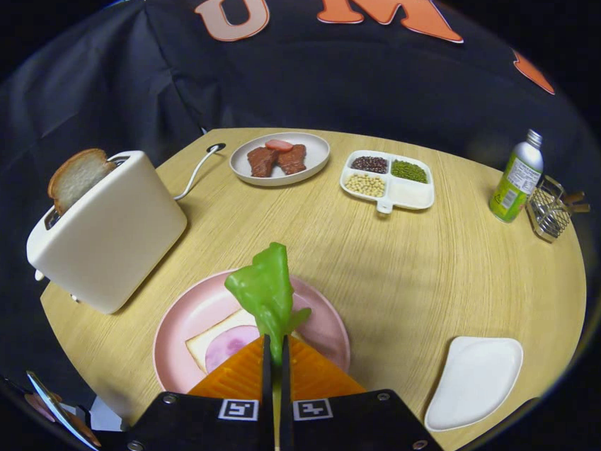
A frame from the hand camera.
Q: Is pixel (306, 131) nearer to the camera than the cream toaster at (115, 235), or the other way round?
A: The cream toaster at (115, 235).
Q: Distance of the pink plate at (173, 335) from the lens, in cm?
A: 19.5 cm.
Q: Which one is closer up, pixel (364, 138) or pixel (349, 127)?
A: Pixel (364, 138).
